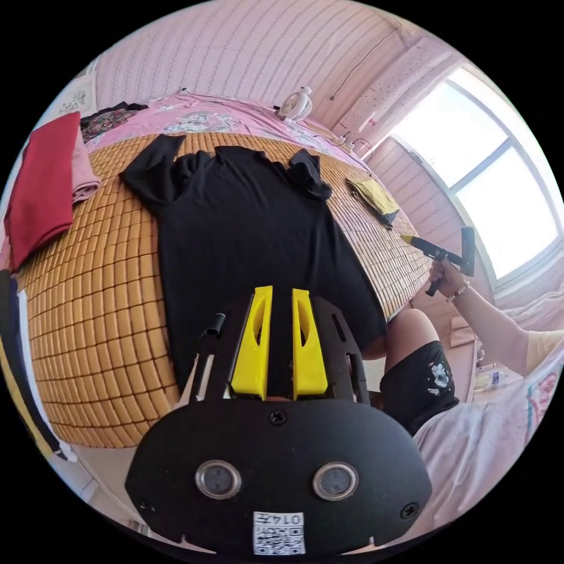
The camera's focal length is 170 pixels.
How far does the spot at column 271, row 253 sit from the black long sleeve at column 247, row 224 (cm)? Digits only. 8.7
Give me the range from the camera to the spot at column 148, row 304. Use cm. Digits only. 20.6
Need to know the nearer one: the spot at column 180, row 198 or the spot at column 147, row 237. spot at column 147, row 237
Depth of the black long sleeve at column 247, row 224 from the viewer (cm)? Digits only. 34.0
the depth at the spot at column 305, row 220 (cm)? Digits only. 42.6
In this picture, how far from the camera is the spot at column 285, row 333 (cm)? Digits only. 28.6
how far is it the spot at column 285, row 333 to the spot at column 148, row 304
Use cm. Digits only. 23.5
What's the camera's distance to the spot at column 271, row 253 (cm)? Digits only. 33.9
